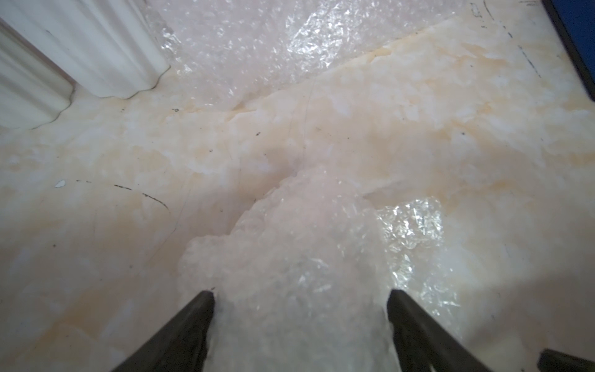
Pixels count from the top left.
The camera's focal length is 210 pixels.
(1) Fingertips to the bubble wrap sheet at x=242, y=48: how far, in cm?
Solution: 15.1 cm
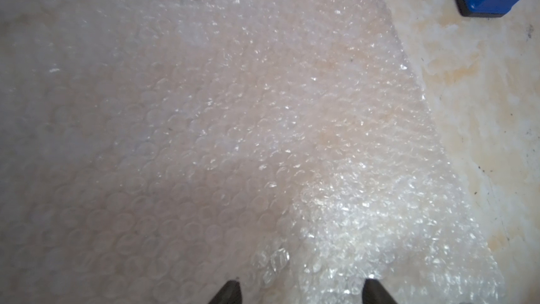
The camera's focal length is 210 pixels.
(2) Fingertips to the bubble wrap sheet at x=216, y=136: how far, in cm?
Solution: 9.1 cm
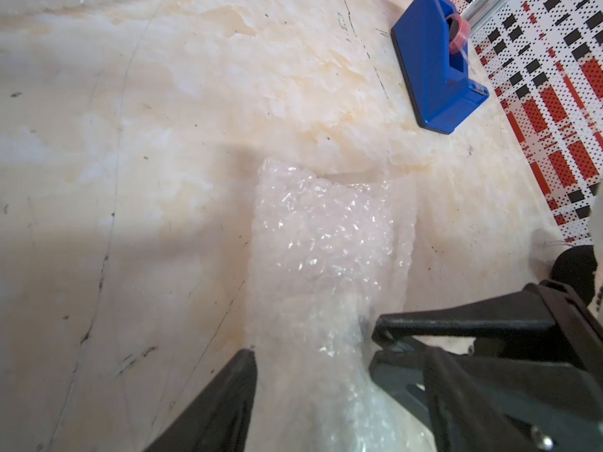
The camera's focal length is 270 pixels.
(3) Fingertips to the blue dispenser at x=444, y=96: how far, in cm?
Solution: 29.5 cm
